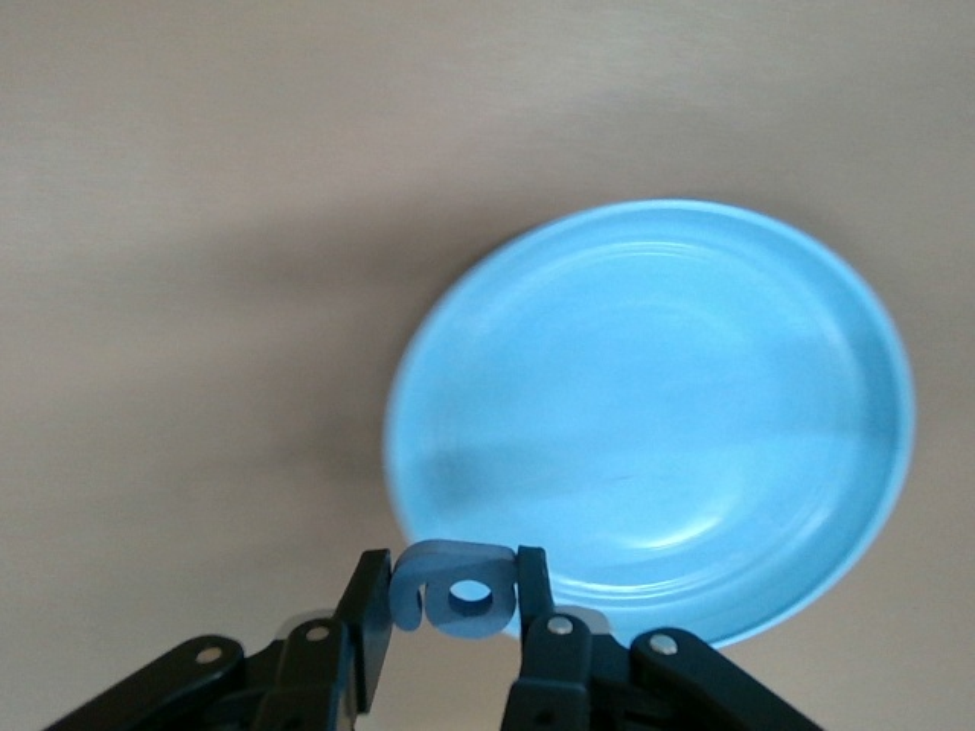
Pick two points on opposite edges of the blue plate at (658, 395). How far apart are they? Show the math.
Physical size ≈ 19.3 cm
Opposite edges: (437, 305), (884, 518)
Apparent size = √((884 − 437)² + (518 − 305)²) = 495 px
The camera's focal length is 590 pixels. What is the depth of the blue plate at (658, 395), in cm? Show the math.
Distance = focal length × physical size / apparent size = 590 × 19.3 / 495 = 23.0 cm
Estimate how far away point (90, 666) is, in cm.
30.1
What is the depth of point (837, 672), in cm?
28.7
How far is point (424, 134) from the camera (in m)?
0.213
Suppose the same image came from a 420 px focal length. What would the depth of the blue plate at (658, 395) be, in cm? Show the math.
Distance = focal length × physical size / apparent size = 420 × 19.3 / 495 = 16.4 cm
